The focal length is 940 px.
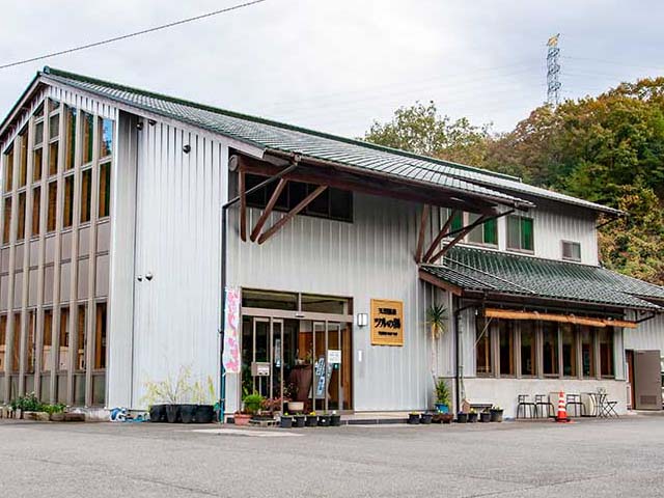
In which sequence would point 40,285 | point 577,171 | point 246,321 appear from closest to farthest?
point 246,321
point 40,285
point 577,171

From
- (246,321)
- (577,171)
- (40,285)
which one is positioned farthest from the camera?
(577,171)

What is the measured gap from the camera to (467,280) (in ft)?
75.8

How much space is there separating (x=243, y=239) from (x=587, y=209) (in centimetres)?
1447

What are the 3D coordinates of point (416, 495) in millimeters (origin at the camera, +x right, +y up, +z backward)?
(758, -2209, -8398)

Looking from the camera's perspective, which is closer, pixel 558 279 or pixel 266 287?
pixel 266 287

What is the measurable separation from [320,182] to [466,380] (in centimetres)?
713

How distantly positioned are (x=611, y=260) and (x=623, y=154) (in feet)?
21.3

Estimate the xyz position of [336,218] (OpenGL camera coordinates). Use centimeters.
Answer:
(11, 72, -2202)

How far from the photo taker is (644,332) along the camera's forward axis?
30.2m

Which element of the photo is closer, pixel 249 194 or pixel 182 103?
pixel 249 194

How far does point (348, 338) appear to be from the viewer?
72.1 ft

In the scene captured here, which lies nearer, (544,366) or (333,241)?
(333,241)

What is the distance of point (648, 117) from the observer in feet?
164

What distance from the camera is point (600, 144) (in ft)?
165

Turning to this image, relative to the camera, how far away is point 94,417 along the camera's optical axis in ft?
69.8

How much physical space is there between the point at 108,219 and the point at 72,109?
3.95 metres

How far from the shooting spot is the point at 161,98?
26875 mm

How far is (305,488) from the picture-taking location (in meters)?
8.77

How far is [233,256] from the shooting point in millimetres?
19922

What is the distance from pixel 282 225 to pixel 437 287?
560cm

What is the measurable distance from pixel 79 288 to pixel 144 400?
12.3 feet

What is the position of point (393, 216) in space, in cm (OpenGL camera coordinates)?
(154, 81, -2331)
